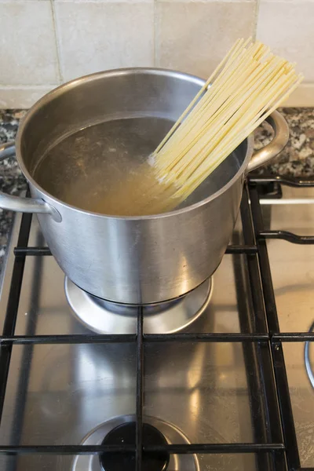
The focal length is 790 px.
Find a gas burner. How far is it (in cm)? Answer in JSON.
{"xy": [127, 313], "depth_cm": 81.1}
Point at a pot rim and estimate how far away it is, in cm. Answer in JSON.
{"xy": [103, 74], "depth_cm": 81.6}
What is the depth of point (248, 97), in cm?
72.3
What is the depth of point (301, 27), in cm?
86.3
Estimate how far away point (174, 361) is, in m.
0.787
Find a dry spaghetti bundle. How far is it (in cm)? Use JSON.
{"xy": [208, 129], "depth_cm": 74.6}
